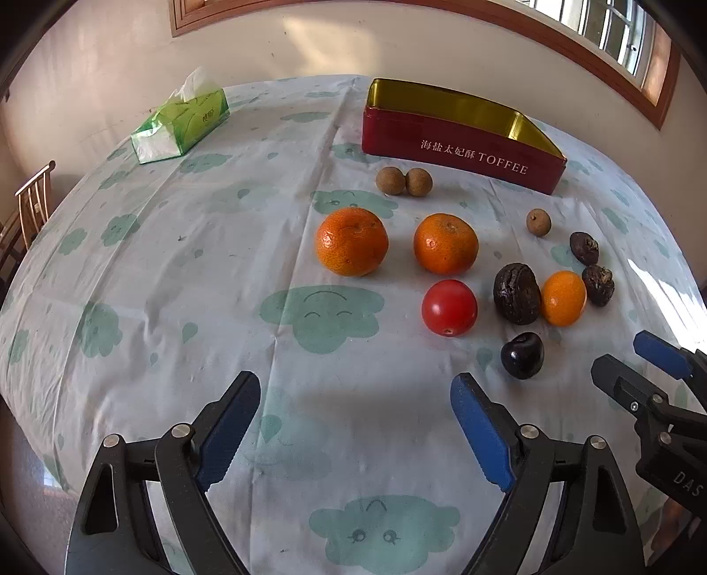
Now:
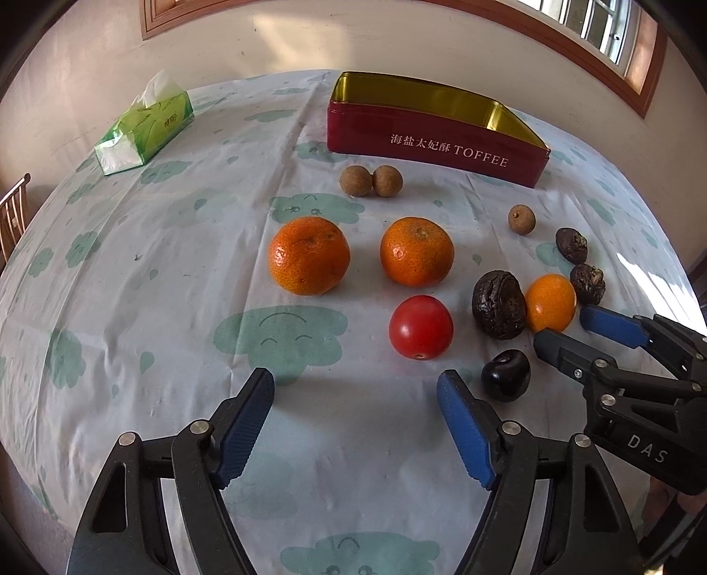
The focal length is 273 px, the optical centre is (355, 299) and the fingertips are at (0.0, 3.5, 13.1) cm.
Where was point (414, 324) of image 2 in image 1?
[444, 303]
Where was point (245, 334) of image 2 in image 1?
[290, 308]
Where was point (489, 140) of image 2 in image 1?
[510, 149]
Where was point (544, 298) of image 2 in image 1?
[559, 293]
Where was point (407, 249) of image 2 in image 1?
[439, 239]
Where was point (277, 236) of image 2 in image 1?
[326, 222]
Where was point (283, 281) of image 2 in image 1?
[329, 262]
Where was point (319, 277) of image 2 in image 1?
[362, 259]
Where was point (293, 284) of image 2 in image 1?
[339, 264]
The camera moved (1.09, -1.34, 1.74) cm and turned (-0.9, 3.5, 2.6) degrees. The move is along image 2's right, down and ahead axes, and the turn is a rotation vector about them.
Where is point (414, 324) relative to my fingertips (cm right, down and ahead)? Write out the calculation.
Same point in image 1: (444, 303)
Lens distortion: small
Corrected for the turn = (444, 303) rotated by (0.9, -3.5, -2.6) degrees = (426, 295)
Disparity in y = 295 - 324 = -29 px
Pixels from centre = 295 - 299 = -4 px
Depth = (focal length * move down - pixels from centre * move ahead) / disparity = (273 * (-1.34) - (-4) * 1.74) / (-29) = (-365.82 - (-6.96)) / (-29) = -358.86 / (-29) = 12.4 cm
Right of the camera = (x - centre x) * depth / focal length = (414 - 355) * 12.4 / 273 = 2.7 cm
Down from the camera = (y - centre y) * depth / focal length = (324 - 299) * 12.4 / 273 = 1.1 cm
From the fingertips = (right, down, depth) - fingertips = (2.7, 1.1, 12.4) - (0.0, 3.5, 13.1) = (2.7, -2.4, -0.7) cm
Would closing now pinch that exact spot? no
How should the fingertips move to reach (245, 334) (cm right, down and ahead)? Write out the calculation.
Same point in image 1: (290, 308)
Lens distortion: too large to triangulate
Depth by eye ≈ 13.3 cm
Right of the camera ≈ -5.7 cm
Down from the camera ≈ 1.8 cm
From the fingertips = (right, down, depth) - fingertips = (-5.7, 1.8, 13.3) - (0.0, 3.5, 13.1) = (-5.7, -1.7, 0.2) cm
Would closing now pinch that exact spot? no
